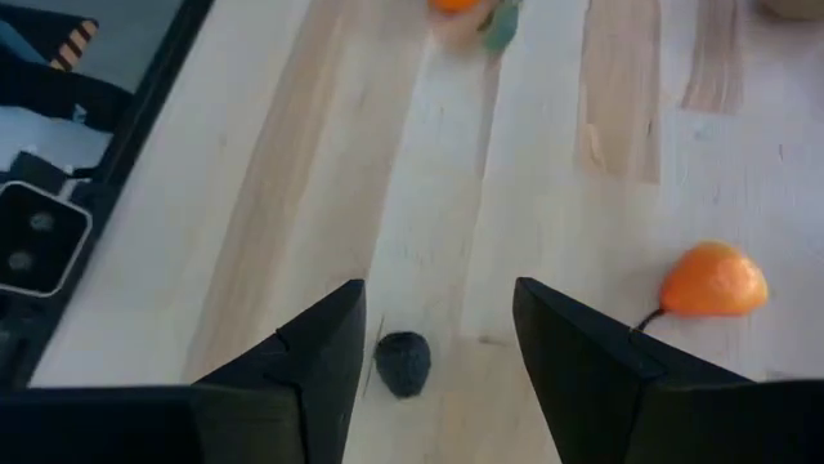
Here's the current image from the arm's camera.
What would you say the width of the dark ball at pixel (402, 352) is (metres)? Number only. 0.022
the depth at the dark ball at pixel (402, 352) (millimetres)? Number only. 167
